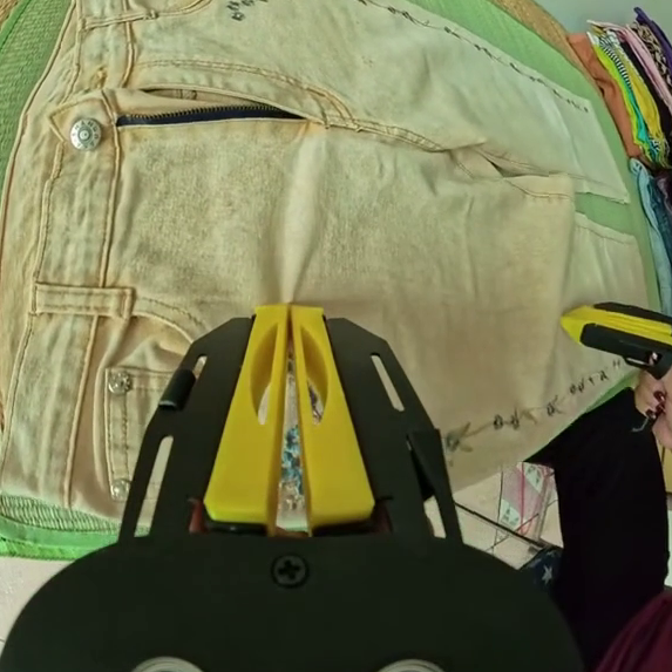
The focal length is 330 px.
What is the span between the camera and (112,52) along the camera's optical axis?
21.0cm

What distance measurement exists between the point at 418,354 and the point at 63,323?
12.74 inches

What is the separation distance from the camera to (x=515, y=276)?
0.409 metres

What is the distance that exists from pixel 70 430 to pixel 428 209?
40.7 cm

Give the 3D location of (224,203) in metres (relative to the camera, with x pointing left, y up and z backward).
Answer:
(0.094, 0.114, -0.257)

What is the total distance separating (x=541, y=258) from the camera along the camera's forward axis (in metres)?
0.435

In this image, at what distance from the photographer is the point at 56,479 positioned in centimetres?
18.9

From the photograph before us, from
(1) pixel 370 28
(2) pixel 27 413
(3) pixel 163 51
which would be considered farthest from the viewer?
(1) pixel 370 28

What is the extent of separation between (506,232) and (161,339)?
0.428 m

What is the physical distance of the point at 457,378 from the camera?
1.168ft

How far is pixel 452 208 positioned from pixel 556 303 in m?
0.242

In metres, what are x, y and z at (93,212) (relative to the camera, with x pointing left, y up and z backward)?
(0.196, 0.100, -0.210)

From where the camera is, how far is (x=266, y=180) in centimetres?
27.2

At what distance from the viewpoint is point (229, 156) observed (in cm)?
25.7

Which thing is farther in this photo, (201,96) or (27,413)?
(201,96)

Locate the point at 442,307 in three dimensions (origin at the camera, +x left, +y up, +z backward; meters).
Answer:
(-0.117, 0.030, -0.352)

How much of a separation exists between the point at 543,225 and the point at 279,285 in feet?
1.380

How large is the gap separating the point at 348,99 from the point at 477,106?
252 mm

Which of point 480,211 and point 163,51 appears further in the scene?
point 480,211

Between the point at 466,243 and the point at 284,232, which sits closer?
the point at 284,232

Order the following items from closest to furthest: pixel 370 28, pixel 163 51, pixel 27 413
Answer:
pixel 27 413 → pixel 163 51 → pixel 370 28

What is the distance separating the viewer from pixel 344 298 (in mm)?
299

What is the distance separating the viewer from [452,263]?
360 millimetres
